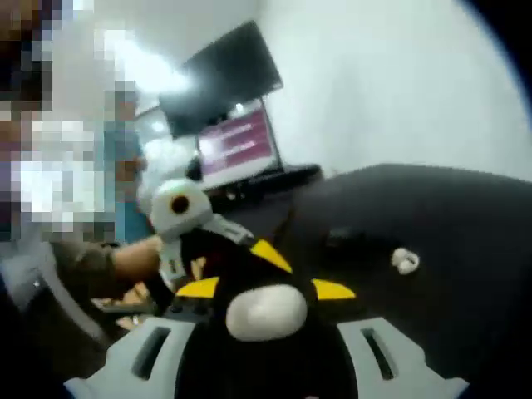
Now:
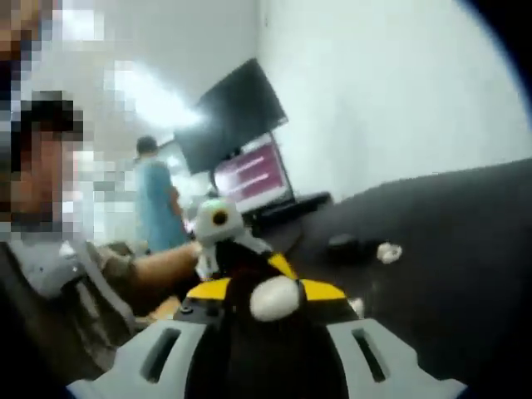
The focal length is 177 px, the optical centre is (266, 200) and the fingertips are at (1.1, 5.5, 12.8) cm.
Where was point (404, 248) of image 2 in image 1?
[420, 257]
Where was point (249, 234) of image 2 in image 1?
[222, 220]
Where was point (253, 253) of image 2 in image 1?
[230, 241]
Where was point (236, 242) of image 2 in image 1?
[206, 229]
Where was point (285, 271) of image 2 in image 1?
[275, 260]
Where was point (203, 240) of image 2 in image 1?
[163, 234]
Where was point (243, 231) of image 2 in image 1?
[212, 217]
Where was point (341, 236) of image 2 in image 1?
[344, 228]
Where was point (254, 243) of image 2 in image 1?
[229, 229]
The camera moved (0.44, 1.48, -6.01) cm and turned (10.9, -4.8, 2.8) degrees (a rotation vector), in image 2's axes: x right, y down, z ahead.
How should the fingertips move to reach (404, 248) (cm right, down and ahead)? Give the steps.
In image 1: (420, 257)
Lens distortion: too large to triangulate
Depth ≈ 16.3 cm
Right of the camera ≈ 17.1 cm
Down from the camera ≈ 5.9 cm
From the fingertips = (right, down, depth) − fingertips = (17.1, 5.9, 16.3) − (1.1, 5.5, 12.8) = (16.0, 0.4, 3.5) cm
Is that point where the fingertips would close? no
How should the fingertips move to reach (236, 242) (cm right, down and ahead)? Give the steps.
In image 1: (206, 229)
Lens distortion: small
With the camera's turn undone = (206, 229) rotated by (-10.9, 4.8, -2.8) degrees = (222, 267)
Parallax in y = 267 − 242 = 25 px
Pixels from centre = 267 − 200 = 67 px
Depth = (focal length × move down − pixels from centre × move ahead) ÷ parallax = (177 × 1.48 − 67 × (-6.01)) ÷ 25 = (261.96 − (-402.67)) ÷ 25 = 664.63 ÷ 25 = 26.6 cm
Right of the camera ≈ -4.7 cm
Down from the camera ≈ 6.5 cm
From the fingertips = (right, down, depth) − fingertips = (-4.7, 6.5, 26.6) − (1.1, 5.5, 12.8) = (-5.8, 1.0, 13.8) cm
Is that point where the fingertips would close? no
